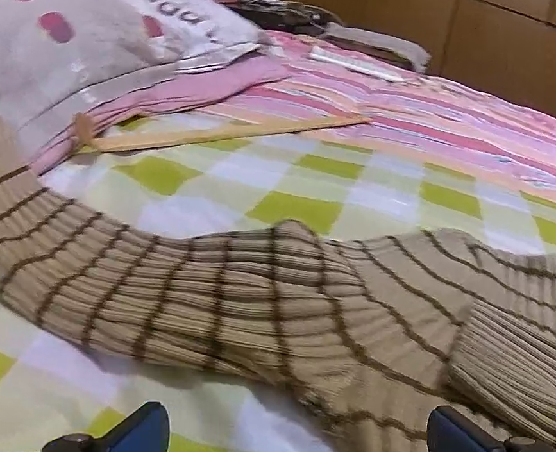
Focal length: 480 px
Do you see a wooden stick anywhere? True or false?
true
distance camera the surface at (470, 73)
Roughly 78.9 inches from the viewpoint.
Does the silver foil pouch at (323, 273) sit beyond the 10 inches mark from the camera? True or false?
I can't spot any silver foil pouch.
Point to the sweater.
(356, 317)
